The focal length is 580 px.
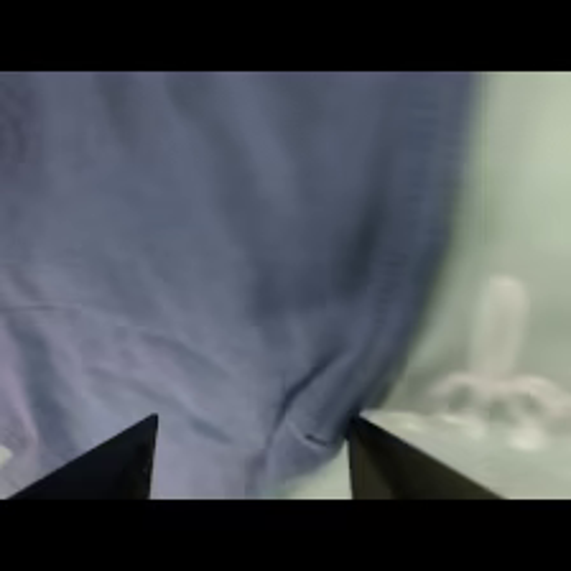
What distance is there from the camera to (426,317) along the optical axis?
0.147 m

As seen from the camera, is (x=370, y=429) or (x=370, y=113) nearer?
(x=370, y=113)

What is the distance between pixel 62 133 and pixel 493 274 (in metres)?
0.129

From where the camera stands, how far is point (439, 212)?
0.426 ft

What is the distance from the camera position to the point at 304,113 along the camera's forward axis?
0.132 meters

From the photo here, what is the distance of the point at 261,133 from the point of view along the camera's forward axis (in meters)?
0.141

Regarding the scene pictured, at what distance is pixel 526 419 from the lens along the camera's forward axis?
0.480 ft

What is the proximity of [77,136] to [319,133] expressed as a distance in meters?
0.080

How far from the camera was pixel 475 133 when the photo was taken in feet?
0.382

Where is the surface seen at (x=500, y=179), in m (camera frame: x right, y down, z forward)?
(0.050, -0.027, 0.116)

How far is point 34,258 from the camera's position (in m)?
0.215

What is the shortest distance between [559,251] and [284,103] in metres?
0.067

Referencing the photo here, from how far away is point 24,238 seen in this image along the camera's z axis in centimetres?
21.3

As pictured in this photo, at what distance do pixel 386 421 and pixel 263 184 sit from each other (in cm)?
7.9

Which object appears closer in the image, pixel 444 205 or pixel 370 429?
pixel 444 205

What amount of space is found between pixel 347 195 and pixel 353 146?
12 millimetres

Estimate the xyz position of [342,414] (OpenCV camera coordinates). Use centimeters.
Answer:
(2.9, 3.0, 17.8)

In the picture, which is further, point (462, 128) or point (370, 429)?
point (370, 429)

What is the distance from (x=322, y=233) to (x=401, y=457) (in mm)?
64

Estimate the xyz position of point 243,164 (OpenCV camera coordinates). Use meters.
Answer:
(-0.001, -0.039, 0.148)

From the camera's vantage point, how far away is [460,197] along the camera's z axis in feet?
0.412
